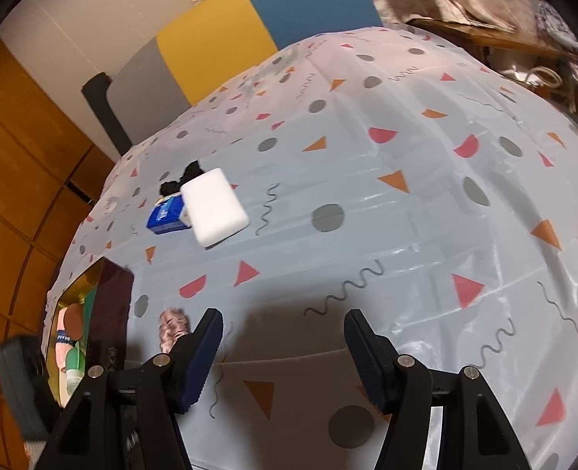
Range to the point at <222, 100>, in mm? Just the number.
624
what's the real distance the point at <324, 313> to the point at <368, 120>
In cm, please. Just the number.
22.3
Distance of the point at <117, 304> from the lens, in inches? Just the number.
9.3
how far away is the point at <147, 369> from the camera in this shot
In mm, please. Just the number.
62
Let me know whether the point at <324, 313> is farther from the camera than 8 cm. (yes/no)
yes
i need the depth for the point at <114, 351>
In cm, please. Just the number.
19.7
